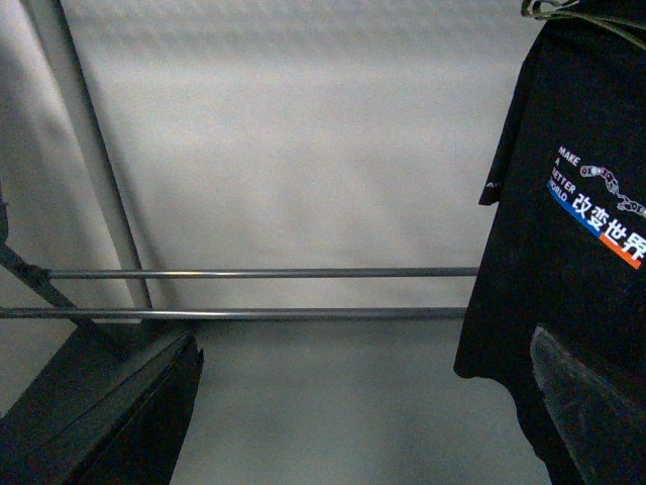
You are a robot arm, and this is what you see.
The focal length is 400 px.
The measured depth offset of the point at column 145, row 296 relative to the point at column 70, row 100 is 16.0 in.
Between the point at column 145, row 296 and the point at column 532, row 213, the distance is 58.8 in.
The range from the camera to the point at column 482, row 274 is 32.3 in.
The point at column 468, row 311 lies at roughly 34.9 in from the camera.
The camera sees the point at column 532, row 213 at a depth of 27.0 in.
